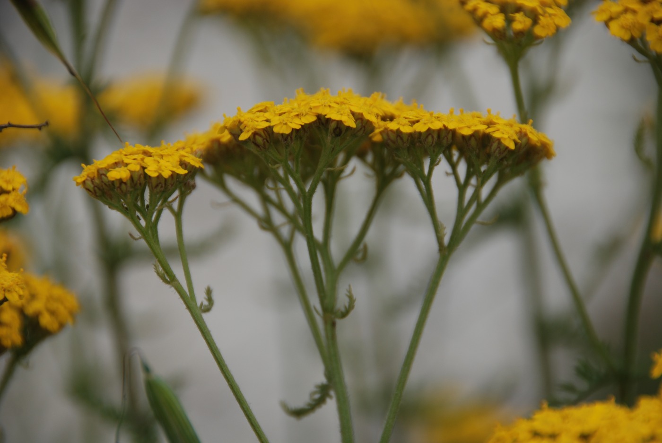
length the achillea flower at x=364, y=134 please
Answer:
6.1 cm
Work out how long the small yellow floret at x=141, y=170 is.
Answer:
2.2 cm
How far apart are the small yellow floret at x=141, y=170 and the achillea flower at x=364, y=134 in real space, point to point?
Answer:
4.0 cm
